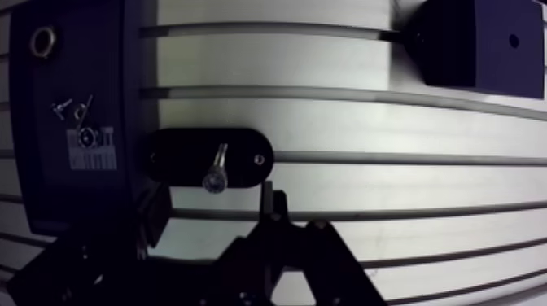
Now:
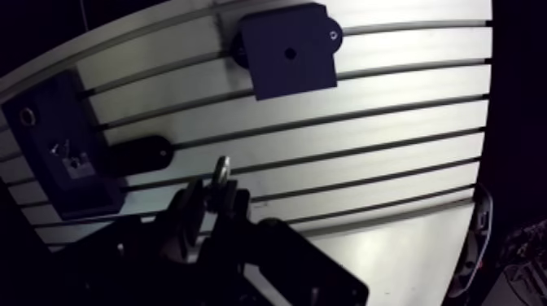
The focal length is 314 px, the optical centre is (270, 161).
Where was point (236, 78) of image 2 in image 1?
[400, 75]
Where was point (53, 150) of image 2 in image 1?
[59, 108]
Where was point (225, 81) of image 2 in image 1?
[383, 74]
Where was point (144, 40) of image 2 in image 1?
out of view
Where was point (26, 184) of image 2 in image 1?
out of view
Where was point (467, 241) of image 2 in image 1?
out of view
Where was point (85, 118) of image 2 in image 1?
[139, 68]
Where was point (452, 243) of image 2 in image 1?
out of view
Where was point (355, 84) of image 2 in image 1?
[509, 124]
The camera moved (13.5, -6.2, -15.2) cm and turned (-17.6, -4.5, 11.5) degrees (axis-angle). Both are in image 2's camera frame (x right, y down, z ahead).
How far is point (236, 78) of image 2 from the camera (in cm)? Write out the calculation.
In image 1: (400, 75)
Lens distortion: too large to triangulate
Estimated depth ≈ 33.8 cm
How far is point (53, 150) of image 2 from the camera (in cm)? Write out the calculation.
In image 1: (59, 108)
Lens distortion: too large to triangulate
Estimated depth ≈ 36.7 cm
